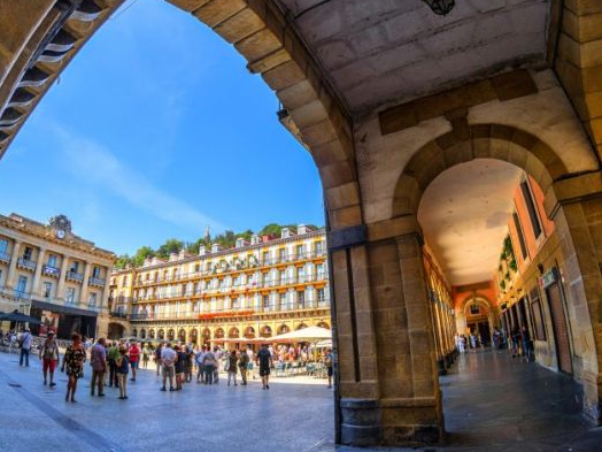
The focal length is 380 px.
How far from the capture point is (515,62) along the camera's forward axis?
5.57 m

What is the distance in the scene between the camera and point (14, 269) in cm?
4030

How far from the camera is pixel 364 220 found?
5.87m

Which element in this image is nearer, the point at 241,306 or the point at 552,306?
the point at 552,306

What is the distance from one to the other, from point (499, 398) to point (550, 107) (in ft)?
17.9

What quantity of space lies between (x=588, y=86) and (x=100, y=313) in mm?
54662

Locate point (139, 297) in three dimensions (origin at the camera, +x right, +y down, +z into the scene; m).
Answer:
(-26.48, 11.69, 62.20)

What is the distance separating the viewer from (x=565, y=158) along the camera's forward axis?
516 centimetres

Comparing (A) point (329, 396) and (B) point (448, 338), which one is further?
(B) point (448, 338)

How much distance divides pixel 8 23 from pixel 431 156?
5.54 metres

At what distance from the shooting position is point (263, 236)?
52.9m

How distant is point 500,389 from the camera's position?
8541mm

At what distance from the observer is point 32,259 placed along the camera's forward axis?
140ft

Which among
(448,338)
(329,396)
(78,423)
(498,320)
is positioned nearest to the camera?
(78,423)

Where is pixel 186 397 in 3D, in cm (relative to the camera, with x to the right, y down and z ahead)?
(-312, 467, 1036)

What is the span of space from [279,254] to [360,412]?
4399cm

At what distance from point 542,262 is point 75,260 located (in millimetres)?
50588

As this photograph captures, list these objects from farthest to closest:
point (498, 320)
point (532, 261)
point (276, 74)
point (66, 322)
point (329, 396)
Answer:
point (66, 322) > point (498, 320) > point (532, 261) > point (329, 396) > point (276, 74)

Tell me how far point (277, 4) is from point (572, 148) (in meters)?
4.36

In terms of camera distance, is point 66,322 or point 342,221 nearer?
point 342,221

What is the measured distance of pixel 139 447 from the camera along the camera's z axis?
184 inches

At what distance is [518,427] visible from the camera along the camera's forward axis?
16.1 ft

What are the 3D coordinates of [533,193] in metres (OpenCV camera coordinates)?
(6.16, -0.85, 9.96)
